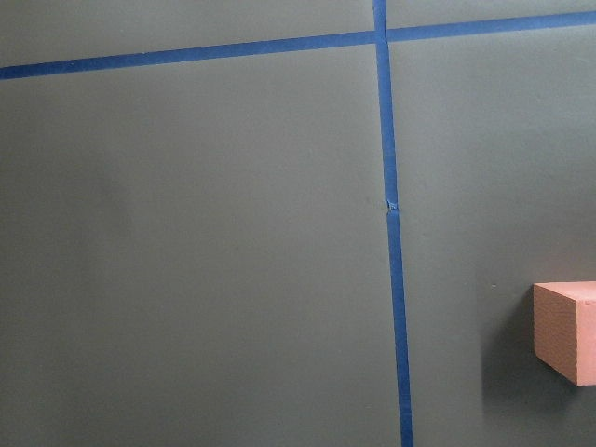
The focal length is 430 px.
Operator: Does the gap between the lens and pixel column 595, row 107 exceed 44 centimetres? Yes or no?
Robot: no
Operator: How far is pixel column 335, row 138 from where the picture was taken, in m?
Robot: 0.346 metres
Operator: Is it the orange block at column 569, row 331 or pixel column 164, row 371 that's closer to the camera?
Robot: the orange block at column 569, row 331
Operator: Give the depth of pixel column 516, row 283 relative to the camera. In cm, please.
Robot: 34.9 centimetres
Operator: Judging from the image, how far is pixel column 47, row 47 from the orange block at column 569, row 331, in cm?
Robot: 45.0 centimetres
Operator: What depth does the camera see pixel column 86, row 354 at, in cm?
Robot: 36.7 centimetres
